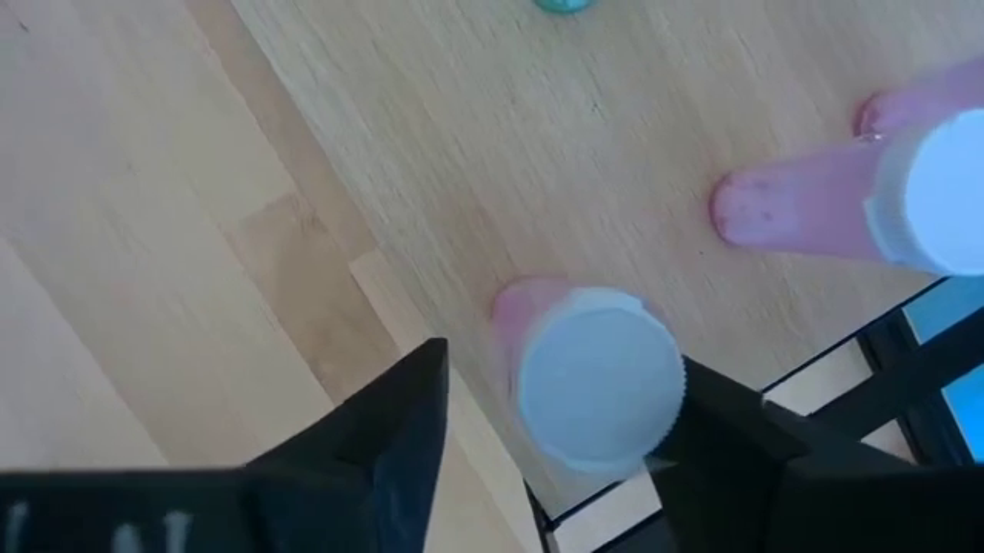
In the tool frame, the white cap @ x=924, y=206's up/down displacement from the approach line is 39 millimeters up.
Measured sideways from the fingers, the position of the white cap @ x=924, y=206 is 53 millimeters right.
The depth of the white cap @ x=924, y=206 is 73 millimeters.
